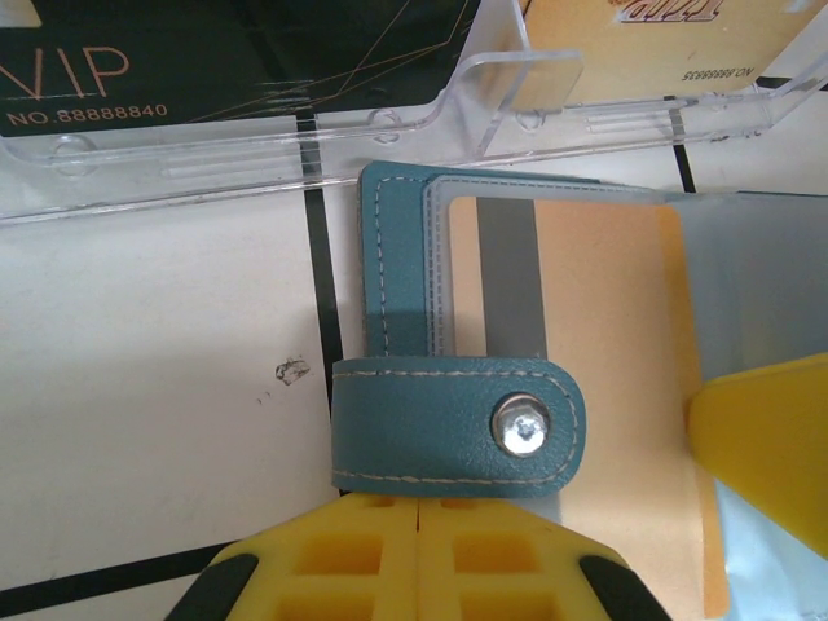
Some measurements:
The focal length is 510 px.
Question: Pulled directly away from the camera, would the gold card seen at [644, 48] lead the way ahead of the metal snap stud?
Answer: Yes

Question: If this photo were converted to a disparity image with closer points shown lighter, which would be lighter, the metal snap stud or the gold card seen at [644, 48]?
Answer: The metal snap stud

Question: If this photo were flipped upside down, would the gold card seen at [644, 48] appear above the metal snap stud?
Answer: No

